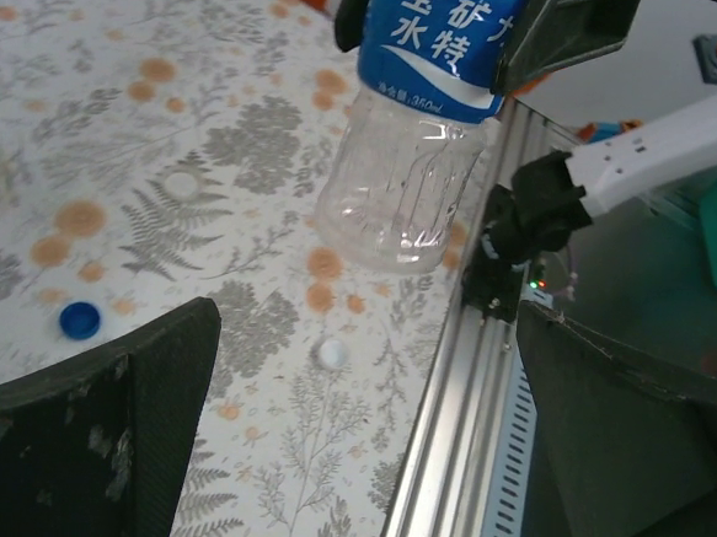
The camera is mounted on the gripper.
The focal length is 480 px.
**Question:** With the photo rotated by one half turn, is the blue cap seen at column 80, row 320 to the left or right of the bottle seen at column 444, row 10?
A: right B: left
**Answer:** A

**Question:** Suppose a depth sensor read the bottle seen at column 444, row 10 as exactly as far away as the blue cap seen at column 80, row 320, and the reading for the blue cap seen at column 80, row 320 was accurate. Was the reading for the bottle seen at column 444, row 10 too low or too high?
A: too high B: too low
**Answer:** A

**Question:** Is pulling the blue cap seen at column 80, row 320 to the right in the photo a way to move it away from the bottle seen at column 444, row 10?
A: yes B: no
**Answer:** B

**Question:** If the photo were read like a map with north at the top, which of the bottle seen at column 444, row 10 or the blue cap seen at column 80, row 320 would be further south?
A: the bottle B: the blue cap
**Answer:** B

